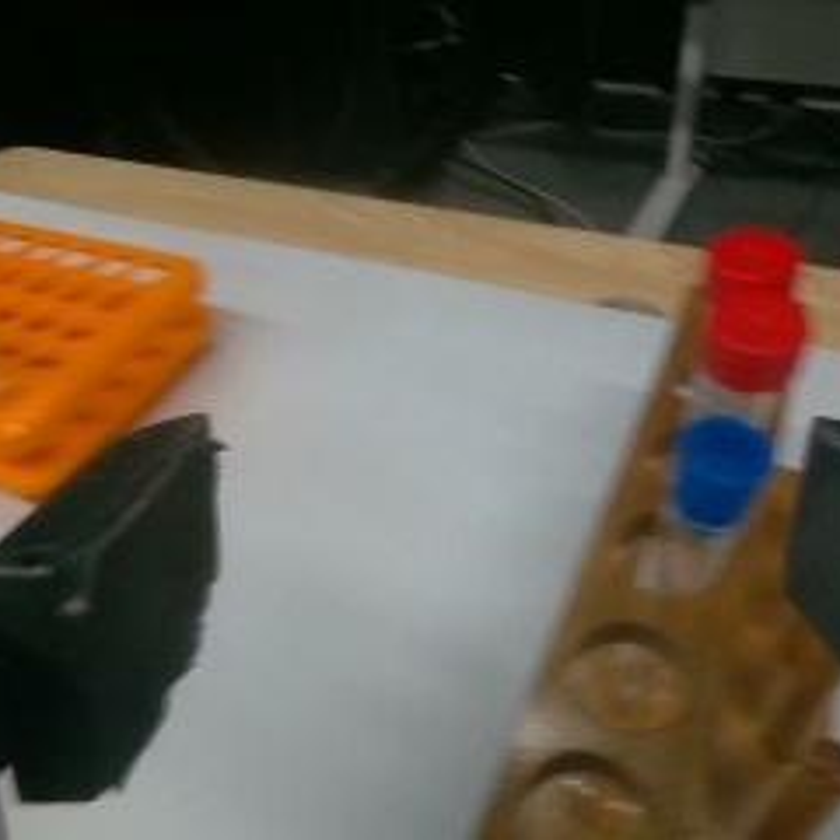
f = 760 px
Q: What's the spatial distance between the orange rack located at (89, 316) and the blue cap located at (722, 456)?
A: About 277 mm.
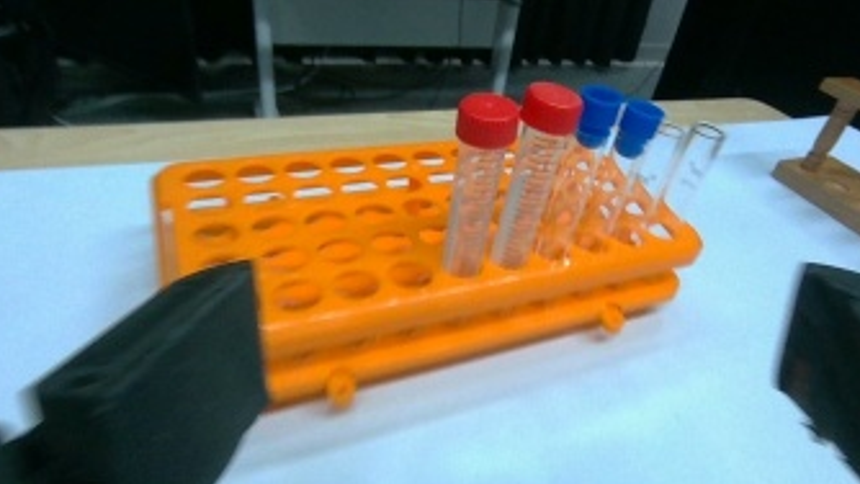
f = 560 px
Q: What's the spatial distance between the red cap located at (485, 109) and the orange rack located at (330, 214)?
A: About 93 mm.
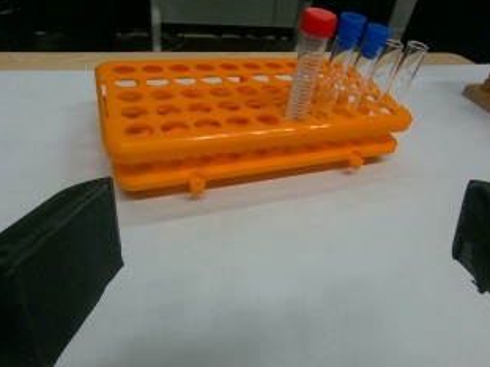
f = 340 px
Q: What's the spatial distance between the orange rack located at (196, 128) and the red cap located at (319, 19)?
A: About 103 mm.
